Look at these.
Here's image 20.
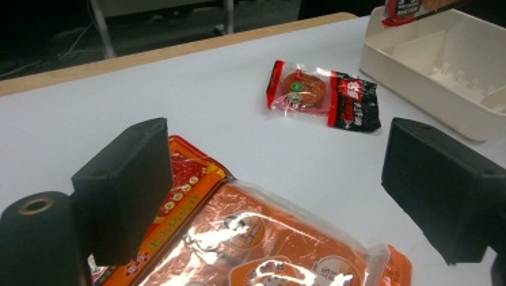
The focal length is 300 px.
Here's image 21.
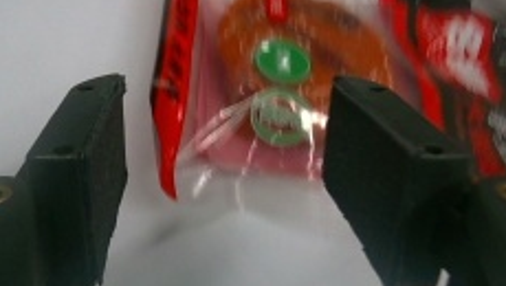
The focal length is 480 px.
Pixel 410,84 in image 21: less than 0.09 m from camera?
nope
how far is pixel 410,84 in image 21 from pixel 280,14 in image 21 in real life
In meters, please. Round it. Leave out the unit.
0.05
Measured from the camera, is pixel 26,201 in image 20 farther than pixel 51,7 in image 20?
nope
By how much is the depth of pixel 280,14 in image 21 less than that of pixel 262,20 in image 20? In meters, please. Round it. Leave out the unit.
2.10
